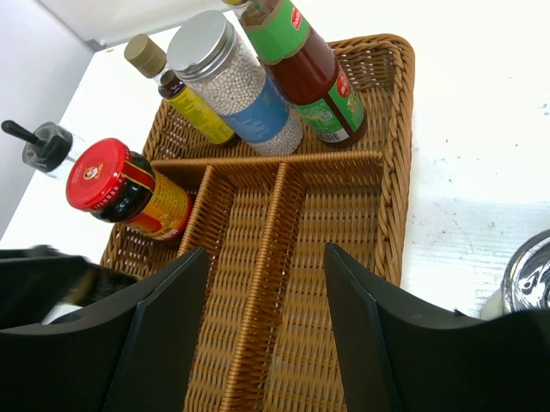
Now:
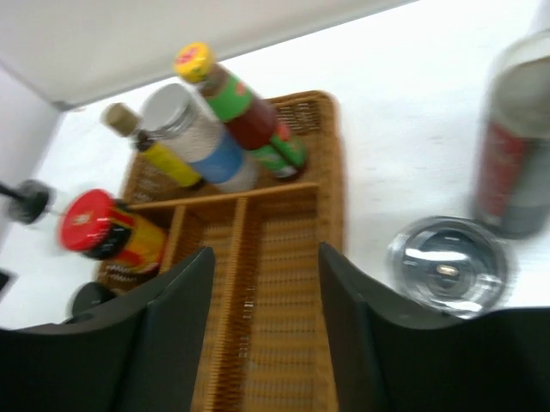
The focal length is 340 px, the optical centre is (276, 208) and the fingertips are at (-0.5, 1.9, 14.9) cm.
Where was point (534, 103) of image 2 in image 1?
out of view
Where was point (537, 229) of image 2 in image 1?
out of view
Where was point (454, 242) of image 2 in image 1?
out of view
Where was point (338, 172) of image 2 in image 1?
[407, 141]
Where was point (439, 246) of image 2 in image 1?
out of view
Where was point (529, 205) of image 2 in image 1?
out of view
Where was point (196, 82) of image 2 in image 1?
[237, 4]
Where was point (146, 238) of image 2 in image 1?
[166, 200]
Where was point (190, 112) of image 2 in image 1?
[226, 47]
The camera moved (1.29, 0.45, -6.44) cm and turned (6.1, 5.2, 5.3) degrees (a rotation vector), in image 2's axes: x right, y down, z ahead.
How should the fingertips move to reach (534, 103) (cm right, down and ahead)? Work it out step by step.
In image 1: out of view, so can't triangulate
Estimated depth ≈ 17.3 cm
Right of the camera ≈ 13.4 cm
Down from the camera ≈ -5.5 cm
Offset = (right, down, depth) − fingertips = (13.4, -5.5, 17.3) − (-0.5, 1.9, 14.9) = (13.9, -7.4, 2.4) cm
Between the fingers? no
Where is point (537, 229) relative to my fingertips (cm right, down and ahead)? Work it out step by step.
In image 1: out of view, so can't triangulate
Estimated depth ≈ 27.4 cm
Right of the camera ≈ 21.4 cm
Down from the camera ≈ 1.7 cm
Offset = (right, down, depth) − fingertips = (21.4, 1.7, 27.4) − (-0.5, 1.9, 14.9) = (21.9, -0.2, 12.5) cm
Between the fingers? no
